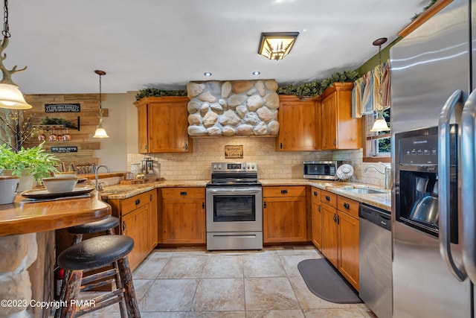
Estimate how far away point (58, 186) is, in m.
1.248
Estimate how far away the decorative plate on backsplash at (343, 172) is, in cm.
296.1
